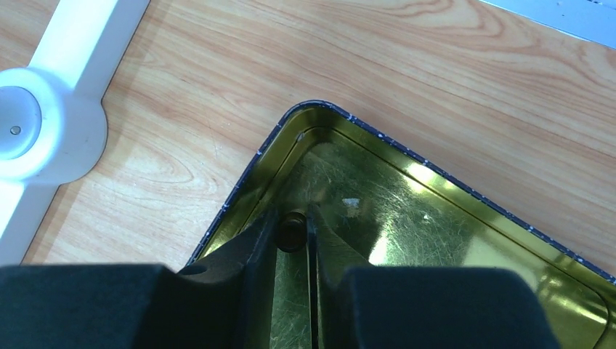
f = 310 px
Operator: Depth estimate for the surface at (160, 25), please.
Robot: Estimated at 174 mm.
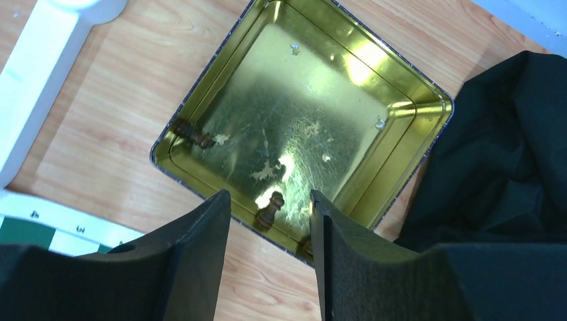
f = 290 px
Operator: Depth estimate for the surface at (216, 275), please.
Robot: Estimated at 113 mm.
